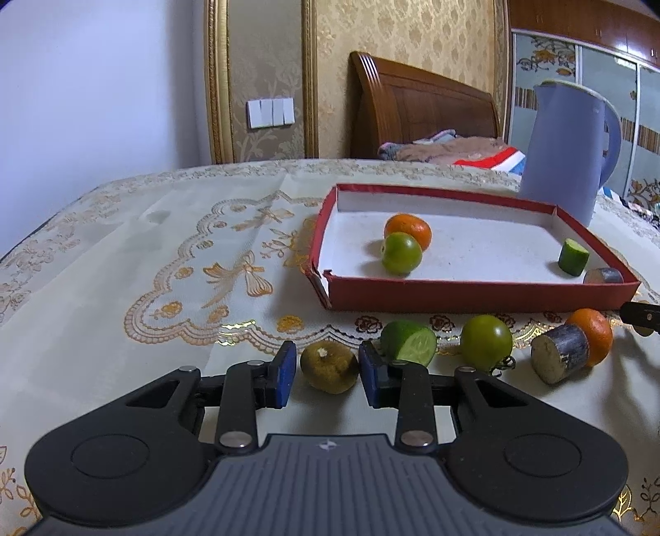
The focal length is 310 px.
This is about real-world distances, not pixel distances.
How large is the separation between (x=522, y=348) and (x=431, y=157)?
3.376 feet

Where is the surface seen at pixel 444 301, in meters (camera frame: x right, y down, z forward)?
(0.081, 0.019, 0.202)

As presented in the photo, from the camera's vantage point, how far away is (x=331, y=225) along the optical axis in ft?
1.039

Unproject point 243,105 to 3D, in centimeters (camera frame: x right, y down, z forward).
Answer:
(-25.4, -50.8, 80.9)

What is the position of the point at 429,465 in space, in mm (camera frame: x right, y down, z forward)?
(20, 38, 51)

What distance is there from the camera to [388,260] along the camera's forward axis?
0.801ft

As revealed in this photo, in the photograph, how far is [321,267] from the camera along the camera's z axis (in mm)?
237

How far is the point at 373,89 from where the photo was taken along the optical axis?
42.32 inches

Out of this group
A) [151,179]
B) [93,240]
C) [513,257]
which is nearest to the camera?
[513,257]

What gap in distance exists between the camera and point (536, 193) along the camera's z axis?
16.03 inches

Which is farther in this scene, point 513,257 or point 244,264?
point 513,257

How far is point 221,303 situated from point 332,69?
3.760ft

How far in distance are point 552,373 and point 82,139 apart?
96.8 centimetres

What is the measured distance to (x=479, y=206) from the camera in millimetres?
351

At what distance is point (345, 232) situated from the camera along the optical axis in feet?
1.047

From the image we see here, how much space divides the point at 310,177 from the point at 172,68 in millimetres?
641

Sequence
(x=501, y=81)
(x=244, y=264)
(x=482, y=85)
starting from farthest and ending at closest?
(x=501, y=81) > (x=482, y=85) > (x=244, y=264)

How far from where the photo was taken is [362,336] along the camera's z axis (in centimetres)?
19.8

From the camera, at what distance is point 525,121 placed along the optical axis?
2.725 metres

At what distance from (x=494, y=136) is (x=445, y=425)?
8.882 feet

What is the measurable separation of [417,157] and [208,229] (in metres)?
0.948

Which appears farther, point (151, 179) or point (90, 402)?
point (151, 179)

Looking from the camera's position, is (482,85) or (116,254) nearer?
(116,254)
